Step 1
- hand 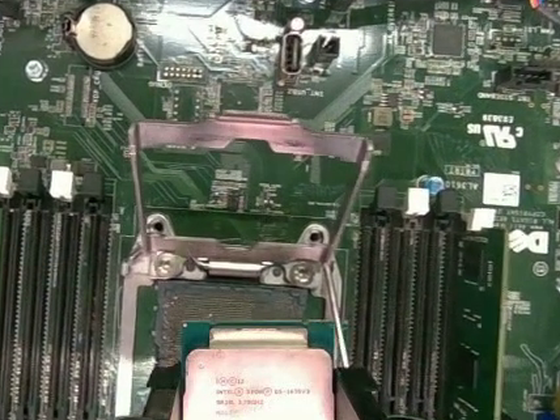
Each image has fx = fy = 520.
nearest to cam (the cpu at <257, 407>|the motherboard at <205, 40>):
the cpu
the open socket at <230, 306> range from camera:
18.0 cm
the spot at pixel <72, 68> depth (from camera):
17.6 cm
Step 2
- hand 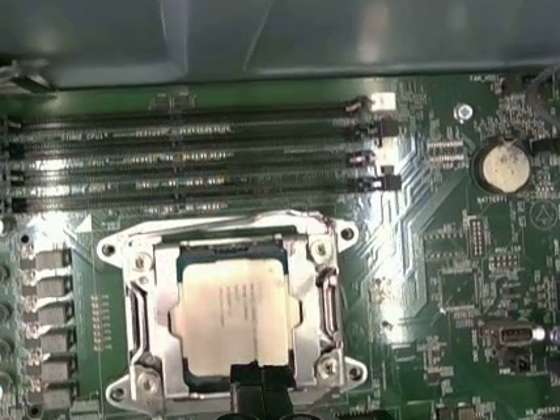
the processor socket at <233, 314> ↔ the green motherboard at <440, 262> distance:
8.9 cm
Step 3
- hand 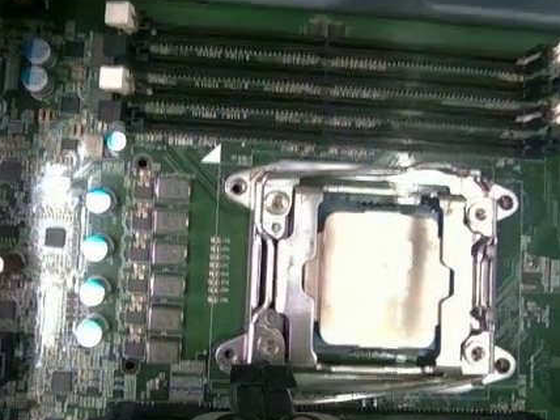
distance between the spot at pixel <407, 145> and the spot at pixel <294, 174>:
4.2 cm
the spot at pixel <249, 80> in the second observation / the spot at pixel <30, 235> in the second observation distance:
10.6 cm
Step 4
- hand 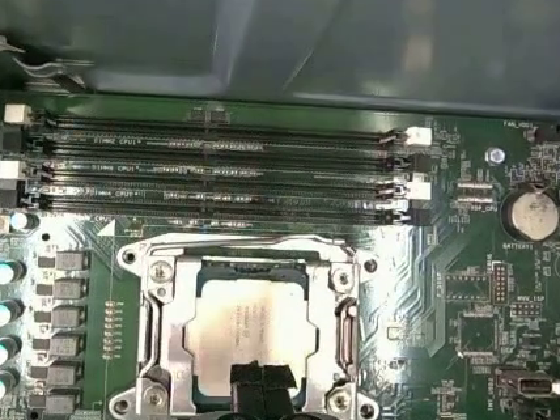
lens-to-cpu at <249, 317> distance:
19.6 cm
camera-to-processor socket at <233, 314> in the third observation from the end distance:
20.0 cm
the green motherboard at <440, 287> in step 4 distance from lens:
21.8 cm
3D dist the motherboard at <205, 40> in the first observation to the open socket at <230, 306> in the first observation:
9.5 cm
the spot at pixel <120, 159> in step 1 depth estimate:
17.9 cm
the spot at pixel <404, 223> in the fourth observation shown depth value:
21.0 cm
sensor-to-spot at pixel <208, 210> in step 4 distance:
20.3 cm
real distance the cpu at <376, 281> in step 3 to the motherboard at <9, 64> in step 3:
14.3 cm
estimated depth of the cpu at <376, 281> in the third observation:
17.5 cm
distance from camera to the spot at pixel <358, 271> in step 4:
20.8 cm
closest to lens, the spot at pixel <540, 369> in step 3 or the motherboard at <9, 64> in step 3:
the motherboard at <9, 64> in step 3
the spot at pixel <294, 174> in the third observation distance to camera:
17.7 cm
